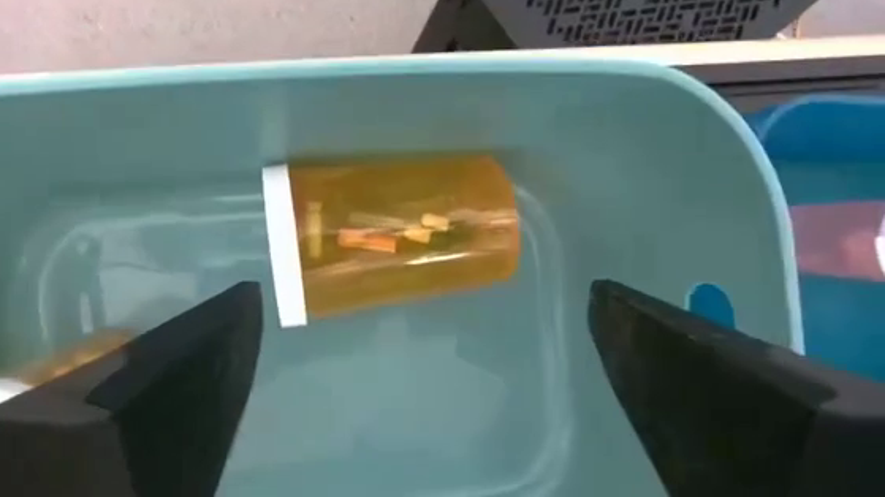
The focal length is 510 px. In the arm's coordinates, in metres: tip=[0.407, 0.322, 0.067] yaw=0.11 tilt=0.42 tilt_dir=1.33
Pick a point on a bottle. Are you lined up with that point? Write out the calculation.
Bottle: pixel (395, 228)
Where the gripper would land: (399, 290)
Offset right in the image ~ -0.002 m
Offset up in the image ~ 0.017 m
Image right, in the arm's axes = (cos(yaw), sin(yaw)) = (cos(0.11), sin(0.11)) = (0.994, 0.110)
Image up, in the arm's axes = (-sin(yaw), cos(yaw)) = (-0.110, 0.994)
Move = offset right * image right + offset up * image up = -0.002 * (0.994, 0.110) + 0.017 * (-0.110, 0.994) = (-0.004, 0.017) m
Target = tip + move = (0.407, 0.322) + (-0.004, 0.017) = (0.403, 0.339) m
Distance to move = sqrt((-0.004)**2 + 0.017**2) = 0.017 m
Lined up (within 0.02 m)? 0.017 < 0.02, so yes
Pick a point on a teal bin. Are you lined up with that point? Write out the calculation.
Teal bin: pixel (67, 211)
Where the gripper would land: (399, 290)
Offset right in the image ~ -0.097 m
Offset up in the image ~ 0.023 m
Image right, in the arm's axes = (cos(yaw), sin(yaw)) = (cos(0.11), sin(0.11)) = (0.994, 0.110)
Image up, in the arm's axes = (-sin(yaw), cos(yaw)) = (-0.110, 0.994)
Move = offset right * image right + offset up * image up = -0.097 * (0.994, 0.110) + 0.023 * (-0.110, 0.994) = (-0.099, 0.012) m
Target = tip + move = (0.407, 0.322) + (-0.099, 0.012) = (0.308, 0.334) m
Distance to move = sqrt((-0.099)**2 + 0.012**2) = 0.100 m
Lined up (within 0.02 m)? 0.100 >= 0.02, so no
